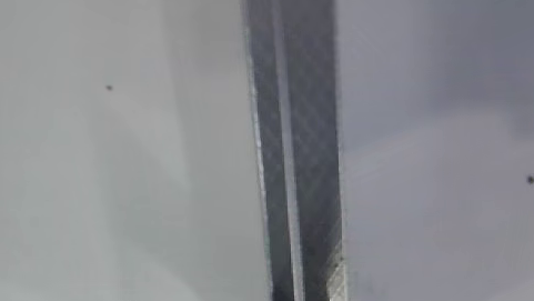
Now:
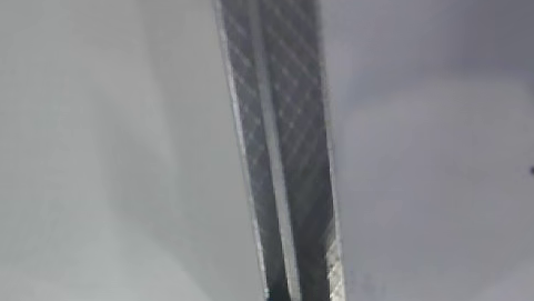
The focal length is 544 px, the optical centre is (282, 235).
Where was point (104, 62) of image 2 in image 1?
[114, 143]
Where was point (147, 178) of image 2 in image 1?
[147, 247]
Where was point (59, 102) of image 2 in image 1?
[70, 178]
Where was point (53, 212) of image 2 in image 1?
[57, 278]
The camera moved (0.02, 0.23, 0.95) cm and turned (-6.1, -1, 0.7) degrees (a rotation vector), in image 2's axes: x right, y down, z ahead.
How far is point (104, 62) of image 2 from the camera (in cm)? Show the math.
Match in image 1: (114, 143)
Lens distortion: small
Without the rotation = (114, 143) rotated by (6.1, 1, -0.7) degrees = (119, 85)
Shift in y = 85 - 62 = 23 px
Pixels from centre = 85 - 235 = -150 px
Depth = (focal length · move down - pixels from centre · move ahead) / shift = (544 · 0.23 - (-150) · 0.95) / 23 = (125.12 - (-142.5)) / 23 = 267.62 / 23 = 11.6 cm
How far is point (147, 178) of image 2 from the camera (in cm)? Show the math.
Match in image 1: (147, 247)
Lens distortion: small
Without the rotation = (147, 247) rotated by (6.1, 1, -0.7) degrees = (156, 191)
Shift in y = 191 - 178 = 13 px
Pixels from centre = 191 - 235 = -44 px
Depth = (focal length · move down - pixels from centre · move ahead) / shift = (544 · 0.23 - (-44) · 0.95) / 13 = (125.12 - (-41.8)) / 13 = 166.92 / 13 = 12.8 cm
